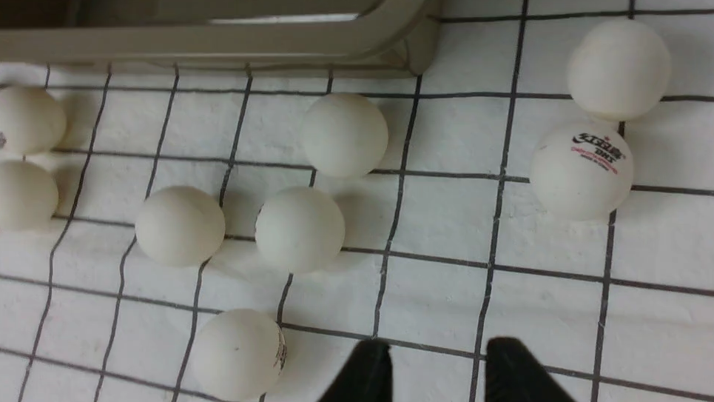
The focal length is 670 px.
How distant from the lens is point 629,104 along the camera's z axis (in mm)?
255

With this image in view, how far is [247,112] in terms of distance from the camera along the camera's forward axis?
0.362 m

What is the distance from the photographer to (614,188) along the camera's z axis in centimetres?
24.6

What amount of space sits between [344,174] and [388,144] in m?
0.031

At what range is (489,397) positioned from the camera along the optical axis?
101 millimetres

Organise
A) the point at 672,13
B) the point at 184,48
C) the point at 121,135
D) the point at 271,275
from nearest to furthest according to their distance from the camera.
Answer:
the point at 184,48 → the point at 672,13 → the point at 271,275 → the point at 121,135

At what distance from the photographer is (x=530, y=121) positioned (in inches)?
11.73

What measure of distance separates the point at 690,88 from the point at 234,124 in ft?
0.731

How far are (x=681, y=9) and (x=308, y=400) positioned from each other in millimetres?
238

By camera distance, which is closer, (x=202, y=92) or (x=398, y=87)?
(x=398, y=87)

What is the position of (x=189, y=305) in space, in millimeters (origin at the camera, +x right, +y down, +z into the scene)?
(-83, 52, 341)

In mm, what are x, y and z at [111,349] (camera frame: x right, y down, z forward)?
(-124, 76, 352)

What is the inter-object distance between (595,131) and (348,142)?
105 mm

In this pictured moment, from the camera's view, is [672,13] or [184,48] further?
[672,13]

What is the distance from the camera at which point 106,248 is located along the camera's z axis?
37.2 cm

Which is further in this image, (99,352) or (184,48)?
(99,352)

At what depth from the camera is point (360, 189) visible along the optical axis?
322 millimetres

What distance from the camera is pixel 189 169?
0.366 metres

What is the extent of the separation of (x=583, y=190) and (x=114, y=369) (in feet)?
0.807

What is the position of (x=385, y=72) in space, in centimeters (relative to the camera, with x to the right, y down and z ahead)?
(1.3, -6.0, 31.8)

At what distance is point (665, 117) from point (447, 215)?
10.2 centimetres

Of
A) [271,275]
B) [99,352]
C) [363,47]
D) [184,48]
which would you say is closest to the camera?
[363,47]

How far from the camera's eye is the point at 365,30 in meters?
0.237
